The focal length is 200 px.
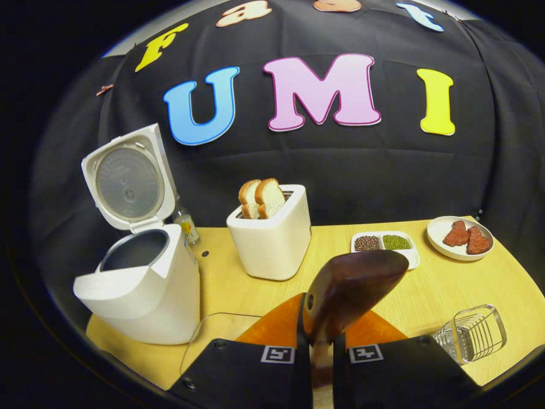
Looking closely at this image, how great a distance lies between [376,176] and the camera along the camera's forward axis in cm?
58.7

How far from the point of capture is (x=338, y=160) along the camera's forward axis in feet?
1.95

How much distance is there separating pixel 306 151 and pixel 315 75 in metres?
0.30

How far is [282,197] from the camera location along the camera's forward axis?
42.9 centimetres

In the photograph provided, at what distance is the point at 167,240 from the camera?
337 millimetres

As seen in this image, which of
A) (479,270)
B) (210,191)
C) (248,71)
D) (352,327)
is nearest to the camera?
(352,327)

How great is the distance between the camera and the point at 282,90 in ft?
1.74

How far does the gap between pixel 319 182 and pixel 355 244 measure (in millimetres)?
281

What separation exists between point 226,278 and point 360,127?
0.62 meters

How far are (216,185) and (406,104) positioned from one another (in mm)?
744

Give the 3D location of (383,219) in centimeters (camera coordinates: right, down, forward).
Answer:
(40.8, 6.2, 64.3)

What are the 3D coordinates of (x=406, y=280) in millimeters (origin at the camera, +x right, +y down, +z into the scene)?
(255, 174, 291)

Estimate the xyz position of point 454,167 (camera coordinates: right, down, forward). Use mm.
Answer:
(682, -176, 495)

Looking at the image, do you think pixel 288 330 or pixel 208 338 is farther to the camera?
pixel 208 338

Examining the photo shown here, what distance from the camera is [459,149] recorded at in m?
0.46

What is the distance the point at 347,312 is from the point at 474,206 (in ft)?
3.24

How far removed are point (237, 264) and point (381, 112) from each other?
2.196 feet

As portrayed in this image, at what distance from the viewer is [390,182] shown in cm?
58.3

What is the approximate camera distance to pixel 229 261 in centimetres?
48.6

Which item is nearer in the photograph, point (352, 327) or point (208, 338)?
point (352, 327)

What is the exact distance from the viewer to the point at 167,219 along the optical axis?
0.47 m

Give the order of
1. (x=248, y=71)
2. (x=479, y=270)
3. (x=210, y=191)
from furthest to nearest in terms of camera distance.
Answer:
(x=210, y=191) → (x=248, y=71) → (x=479, y=270)
